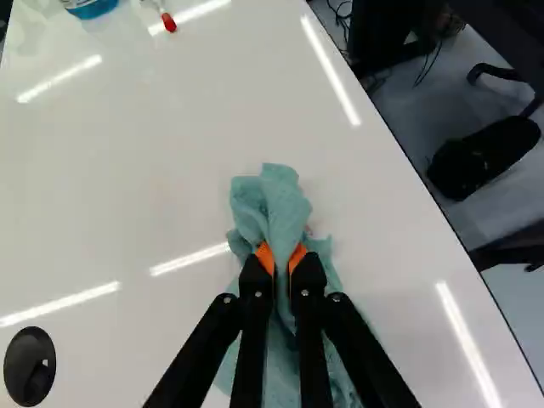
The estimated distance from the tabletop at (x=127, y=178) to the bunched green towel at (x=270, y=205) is 21.3 cm.
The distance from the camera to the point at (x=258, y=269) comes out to 13.5 cm.
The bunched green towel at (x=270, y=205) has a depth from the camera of 17.0 cm.
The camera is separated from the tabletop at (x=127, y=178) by 26.1 cm.
